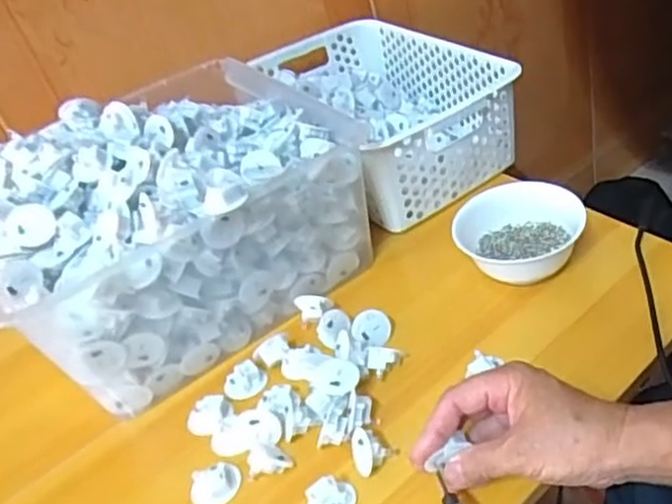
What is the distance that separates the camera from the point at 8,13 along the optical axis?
0.730 meters

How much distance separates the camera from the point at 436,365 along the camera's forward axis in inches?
22.13

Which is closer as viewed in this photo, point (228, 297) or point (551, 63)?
point (228, 297)

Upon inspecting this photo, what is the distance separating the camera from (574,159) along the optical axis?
1.265 m

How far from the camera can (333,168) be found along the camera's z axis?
59.1 cm

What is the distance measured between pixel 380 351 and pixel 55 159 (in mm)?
304

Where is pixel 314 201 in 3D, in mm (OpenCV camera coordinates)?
(-13, -42, 607)

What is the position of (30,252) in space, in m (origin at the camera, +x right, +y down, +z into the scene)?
(-0.219, -0.001, 0.606)

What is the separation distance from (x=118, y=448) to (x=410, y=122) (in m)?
0.421

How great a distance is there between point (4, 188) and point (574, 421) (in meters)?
0.489

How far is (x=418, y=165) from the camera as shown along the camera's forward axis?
65.9 cm

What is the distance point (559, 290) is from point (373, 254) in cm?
18.9

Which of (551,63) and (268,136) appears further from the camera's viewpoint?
(551,63)

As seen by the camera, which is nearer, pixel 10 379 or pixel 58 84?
pixel 10 379

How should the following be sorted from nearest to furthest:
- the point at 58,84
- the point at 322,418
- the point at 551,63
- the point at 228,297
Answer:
the point at 322,418 < the point at 228,297 < the point at 58,84 < the point at 551,63

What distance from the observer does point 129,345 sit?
22.47 inches

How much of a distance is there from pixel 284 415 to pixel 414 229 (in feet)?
0.772

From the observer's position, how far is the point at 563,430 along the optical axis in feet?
1.294

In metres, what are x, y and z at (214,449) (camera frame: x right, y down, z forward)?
(-0.081, 0.143, 0.553)

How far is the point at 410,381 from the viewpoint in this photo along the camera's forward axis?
553mm

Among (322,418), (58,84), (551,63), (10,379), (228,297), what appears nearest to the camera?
(322,418)

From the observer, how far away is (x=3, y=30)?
736mm

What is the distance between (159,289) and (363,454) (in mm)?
194
